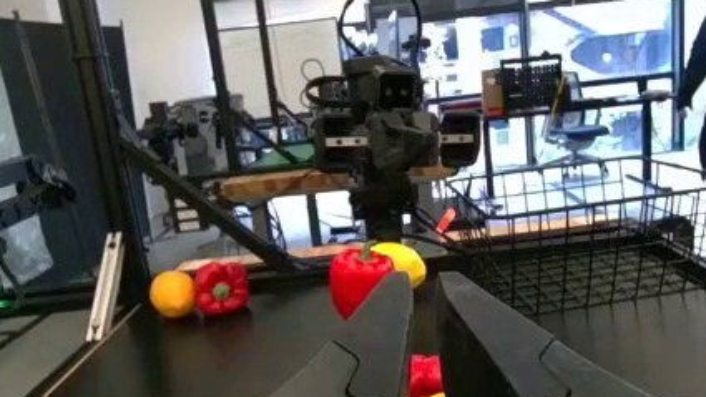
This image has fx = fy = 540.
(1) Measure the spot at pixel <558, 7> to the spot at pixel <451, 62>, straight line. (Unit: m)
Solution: Close to 0.877 meters.
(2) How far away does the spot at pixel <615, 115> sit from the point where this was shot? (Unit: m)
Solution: I'd estimate 3.577 meters.
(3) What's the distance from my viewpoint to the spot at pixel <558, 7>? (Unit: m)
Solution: Depth: 3.914 meters.
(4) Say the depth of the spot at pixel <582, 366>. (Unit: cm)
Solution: Looks like 6.6 centimeters.
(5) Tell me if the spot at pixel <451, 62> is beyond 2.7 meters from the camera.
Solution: Yes
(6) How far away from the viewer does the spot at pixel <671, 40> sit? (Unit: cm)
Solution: It's roughly 389.3 centimeters from the lens.
